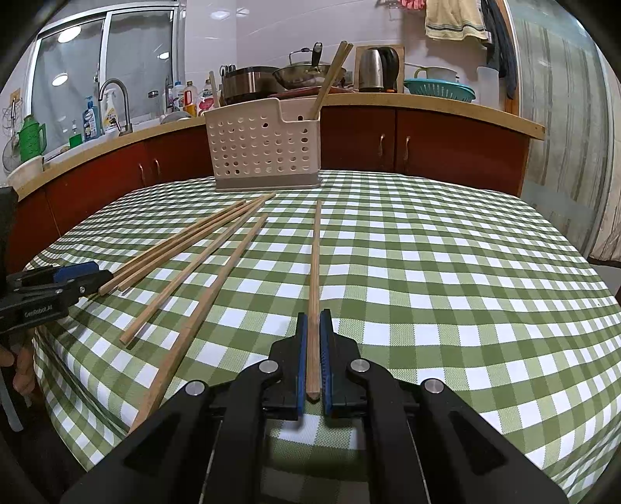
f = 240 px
What is the depth value of pixel [263, 396]? Give it in cm. Roughly is fine. Write numbers in words.
Six centimetres.
What is the depth value of pixel [483, 173]? Give it in cm. Roughly is fine. Write numbers in words.
Forty-seven centimetres.
What is the depth value of pixel [307, 441]? Give it in cm. Roughly is fine. Write numbers in words.
Eight centimetres.
